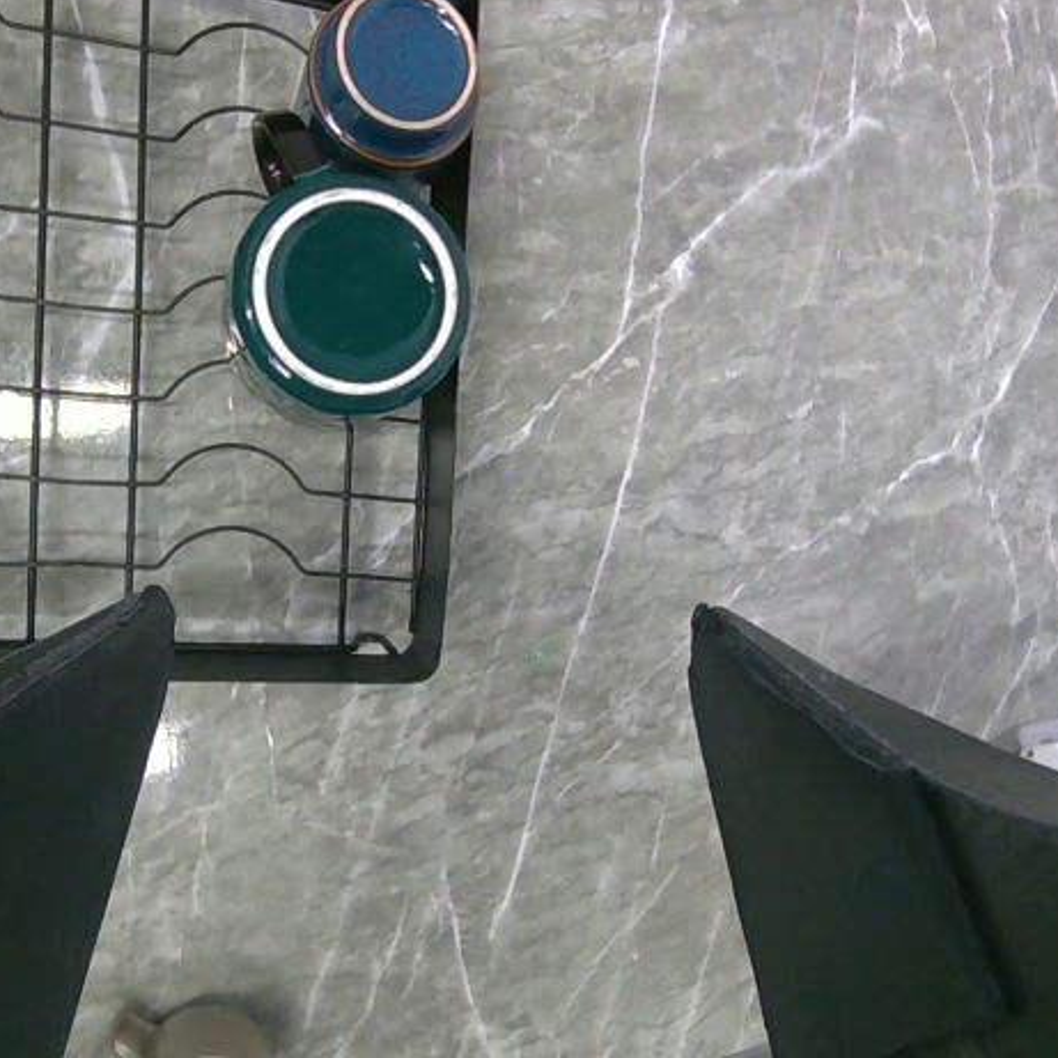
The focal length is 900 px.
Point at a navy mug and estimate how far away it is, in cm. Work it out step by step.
Pixel: (391, 72)
Edge pixels: (309, 69), (476, 82)
Size in the image = √((476 - 309)² + (82 - 69)²) = 168 px
True size ≈ 5.9 cm
Distance from the camera = focal length · true size / size in the image = 900 · 5.9 / 168 = 31.6 cm
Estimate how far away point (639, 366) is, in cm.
45.7
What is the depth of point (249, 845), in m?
0.416
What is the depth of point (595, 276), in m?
0.448
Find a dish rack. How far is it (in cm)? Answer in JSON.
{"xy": [434, 529], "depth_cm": 38.1}
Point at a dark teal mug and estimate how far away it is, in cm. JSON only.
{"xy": [349, 297], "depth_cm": 30.3}
